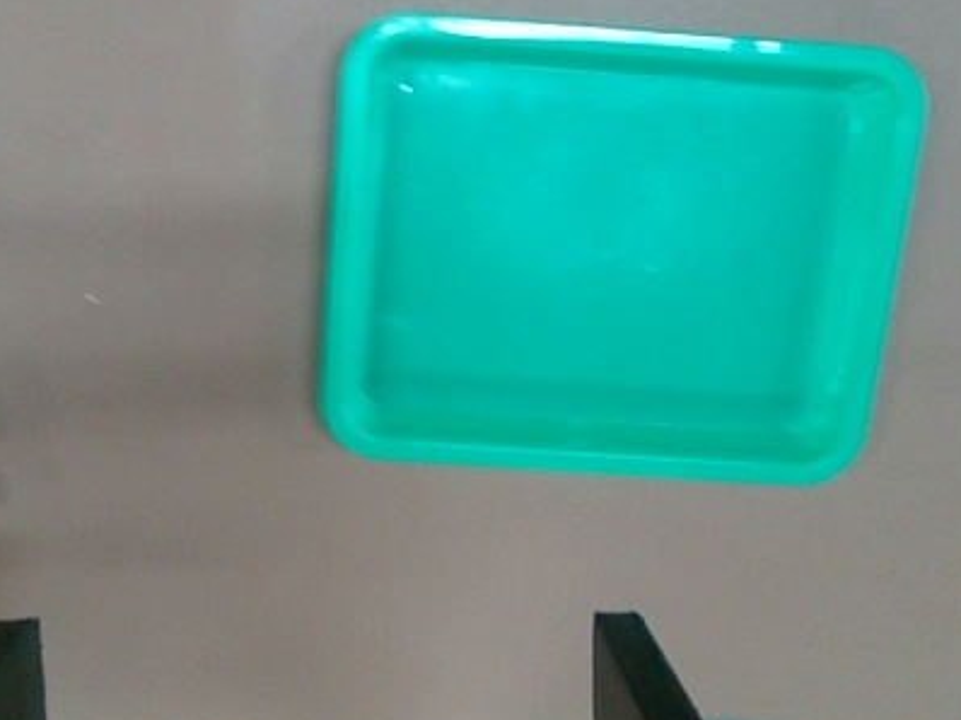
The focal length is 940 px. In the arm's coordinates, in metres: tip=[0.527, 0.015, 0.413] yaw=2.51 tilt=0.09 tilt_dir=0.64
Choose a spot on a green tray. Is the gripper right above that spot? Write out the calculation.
Green tray: at (619, 240)
Spot straight below the gripper: (372, 255)
Error right in the picture ~ 0.150 m
Error up in the picture ~ 0.007 m
Picture right, in the arm's axes = (cos(yaw), sin(yaw)) = (cos(2.51), sin(2.51)) = (-0.807, 0.590)
Picture up, in the arm's axes = (-sin(yaw), cos(yaw)) = (-0.590, -0.807)
Move = error right * picture right + error up * picture up = 0.150 * (-0.807, 0.590) + 0.007 * (-0.590, -0.807) = (-0.125, 0.083) m
New position = tip + move = (0.527, 0.015) + (-0.125, 0.083) = (0.402, 0.098) m
Length of the move = sqrt((-0.125)**2 + 0.083**2) = 0.150 m
Lined up (within 0.02 m)? 0.150 >= 0.02, so no
